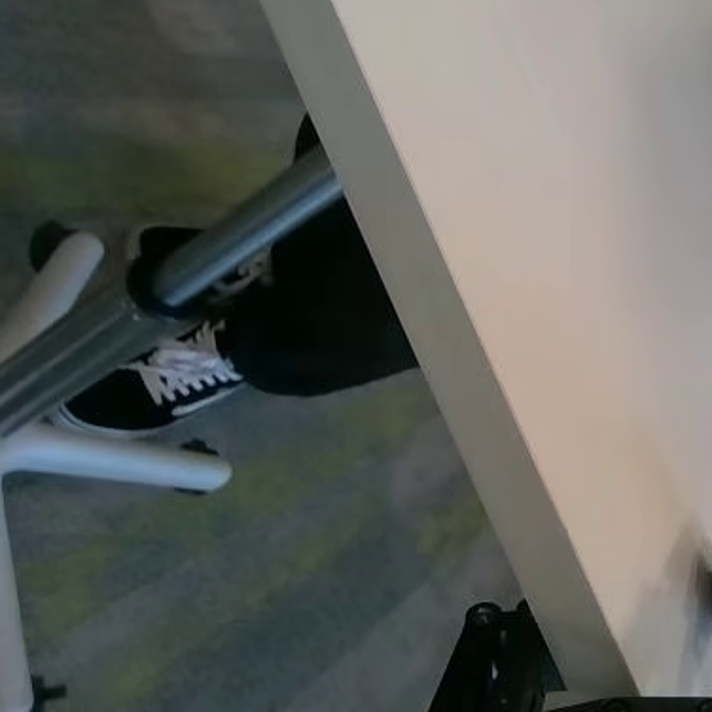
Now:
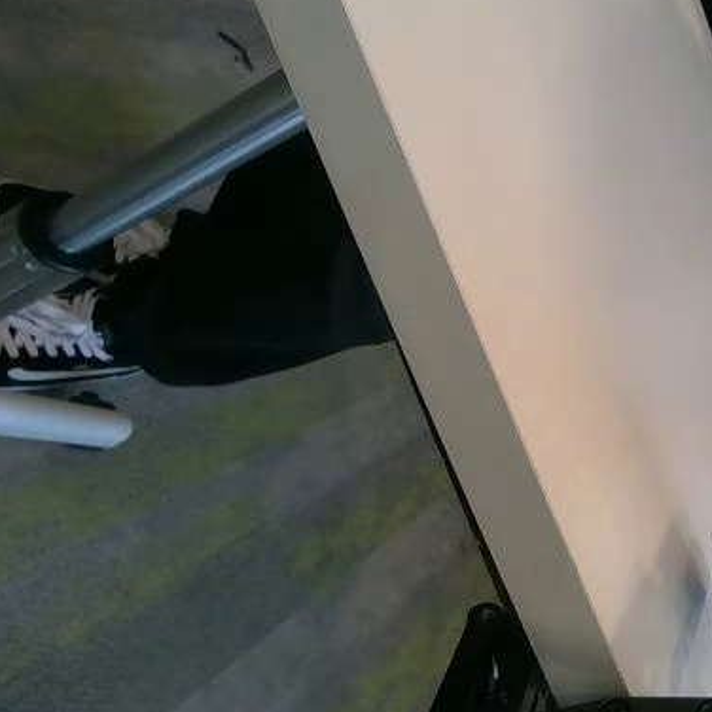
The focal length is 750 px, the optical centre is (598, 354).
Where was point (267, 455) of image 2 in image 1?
[388, 451]
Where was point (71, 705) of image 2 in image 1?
[259, 656]
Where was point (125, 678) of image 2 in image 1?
[296, 637]
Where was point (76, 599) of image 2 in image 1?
[255, 571]
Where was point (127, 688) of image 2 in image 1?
[298, 645]
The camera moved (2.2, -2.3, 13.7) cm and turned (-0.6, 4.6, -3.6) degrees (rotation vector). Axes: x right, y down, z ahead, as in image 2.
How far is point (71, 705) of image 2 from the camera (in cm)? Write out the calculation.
Same point in image 1: (259, 656)
Lens distortion: too large to triangulate
Estimated depth ~ 77.7 cm
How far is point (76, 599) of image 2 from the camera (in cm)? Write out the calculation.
Same point in image 1: (255, 571)
Lens distortion: too large to triangulate
Estimated depth ~ 80.7 cm
